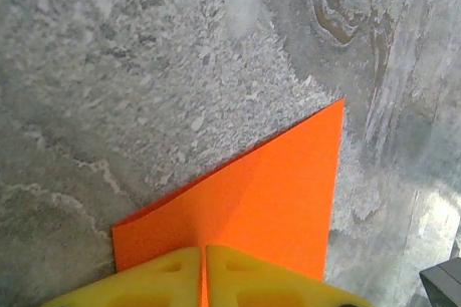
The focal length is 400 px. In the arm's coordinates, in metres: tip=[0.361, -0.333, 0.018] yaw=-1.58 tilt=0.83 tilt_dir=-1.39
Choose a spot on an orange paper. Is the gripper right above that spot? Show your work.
Orange paper: pixel (262, 206)
Where the gripper would land: (190, 261)
Error right in the picture ~ 0.027 m
Error up in the picture ~ 0.004 m
Picture right, in the arm's axes = (cos(yaw), sin(yaw)) = (cos(-1.58), sin(-1.58)) = (-0.009, -1.000)
Picture up, in the arm's axes = (-sin(yaw), cos(yaw)) = (1.000, -0.009)
Move = error right * picture right + error up * picture up = 0.027 * (-0.009, -1.000) + 0.004 * (1.000, -0.009) = (0.004, -0.027) m
New position = tip + move = (0.361, -0.333) + (0.004, -0.027) = (0.365, -0.360) m
Length of the move = sqrt(0.004**2 + (-0.027)**2) = 0.027 m
Lined up (within 0.02 m)? 0.027 >= 0.02, so no
